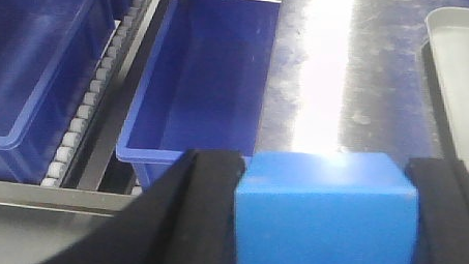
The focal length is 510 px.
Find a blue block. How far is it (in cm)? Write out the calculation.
Pixel: (326, 223)
Opposite edges: (237, 251), (411, 254)
Size in the image = √((411 − 237)² + (254 − 251)²) = 174 px
Actual size ≈ 3.2 cm
Distance from the camera = focal length × actual size / size in the image = 510 × 3.2 / 174 = 9.4 cm
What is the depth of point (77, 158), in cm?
113.0
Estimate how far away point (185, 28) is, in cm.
123.7
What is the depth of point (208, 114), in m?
1.161
